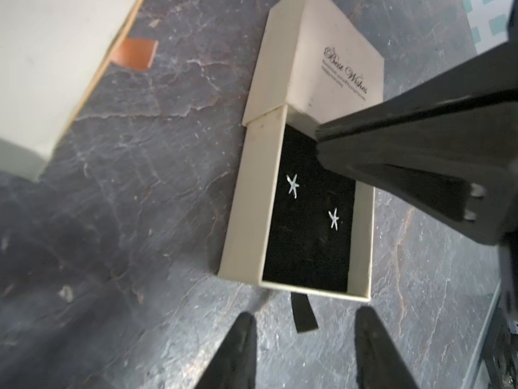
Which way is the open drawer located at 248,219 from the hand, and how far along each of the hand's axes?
2.4 cm to the left; 0.3 cm up; 4.6 cm forward
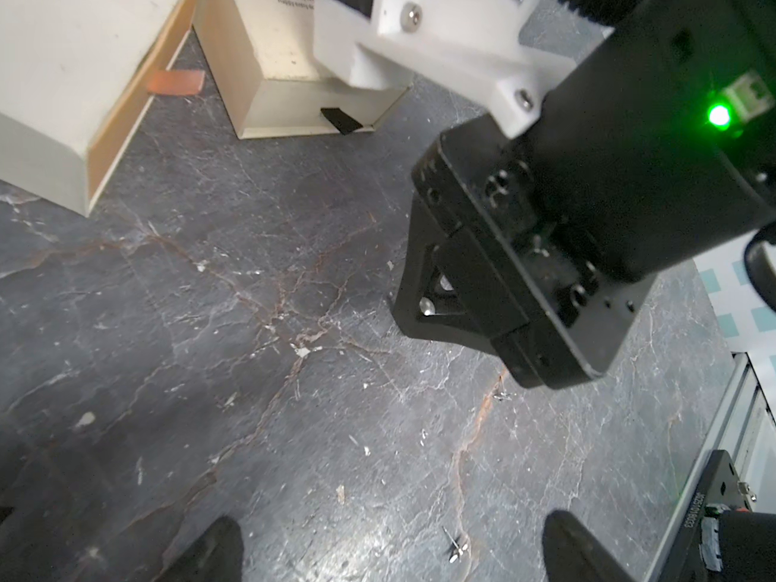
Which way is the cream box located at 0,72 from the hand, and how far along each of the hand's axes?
9.4 cm to the left; 9.3 cm up; 4.7 cm forward
